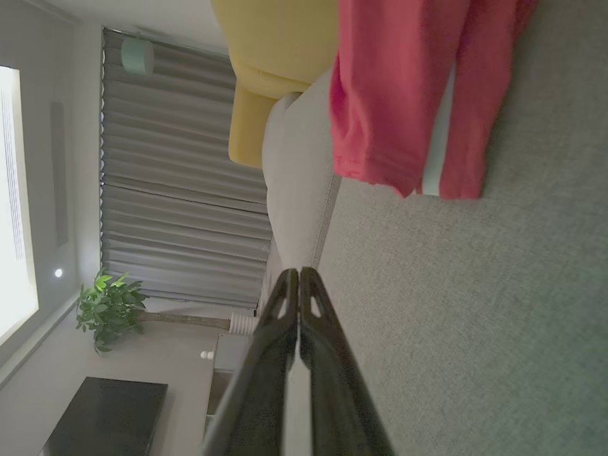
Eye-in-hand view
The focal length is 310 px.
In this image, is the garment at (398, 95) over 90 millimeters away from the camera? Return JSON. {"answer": true}
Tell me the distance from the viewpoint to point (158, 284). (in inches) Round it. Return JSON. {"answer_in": 152}
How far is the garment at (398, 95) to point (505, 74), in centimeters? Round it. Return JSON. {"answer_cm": 5}
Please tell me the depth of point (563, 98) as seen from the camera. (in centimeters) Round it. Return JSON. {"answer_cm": 13}
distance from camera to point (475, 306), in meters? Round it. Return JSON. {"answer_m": 0.15}
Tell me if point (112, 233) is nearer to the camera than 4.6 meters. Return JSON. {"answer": true}
